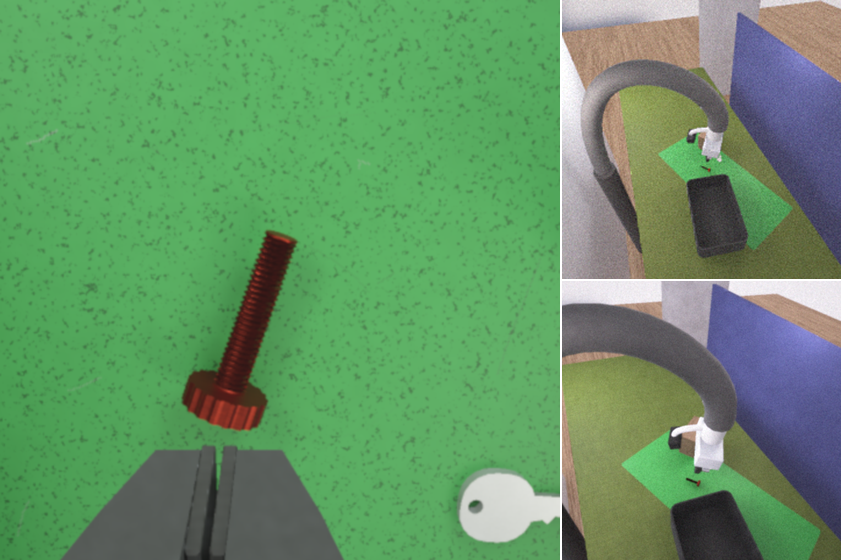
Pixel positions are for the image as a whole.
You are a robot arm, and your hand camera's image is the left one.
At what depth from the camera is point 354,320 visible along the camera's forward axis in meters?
0.18

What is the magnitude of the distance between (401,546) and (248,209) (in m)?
0.10

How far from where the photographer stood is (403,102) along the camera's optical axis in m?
0.17

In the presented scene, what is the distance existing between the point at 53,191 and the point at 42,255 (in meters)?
0.01

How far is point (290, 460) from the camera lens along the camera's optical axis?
0.631 ft

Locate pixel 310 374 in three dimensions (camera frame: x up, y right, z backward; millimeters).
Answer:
(-23, 7, -188)

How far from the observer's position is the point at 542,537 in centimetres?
20.0

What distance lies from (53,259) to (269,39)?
7.0 cm

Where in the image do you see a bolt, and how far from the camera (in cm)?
(231, 385), 17.4 cm

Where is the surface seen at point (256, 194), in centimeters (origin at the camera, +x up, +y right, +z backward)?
(2.0, -0.5, -17.8)

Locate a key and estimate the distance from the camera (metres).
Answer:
[515, 505], 0.194 metres

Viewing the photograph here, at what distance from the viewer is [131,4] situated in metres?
0.17

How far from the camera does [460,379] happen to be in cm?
19.0

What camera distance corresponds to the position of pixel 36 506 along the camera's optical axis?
0.631 ft

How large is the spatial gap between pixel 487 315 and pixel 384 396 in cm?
3.2

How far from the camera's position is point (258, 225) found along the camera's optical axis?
0.18m
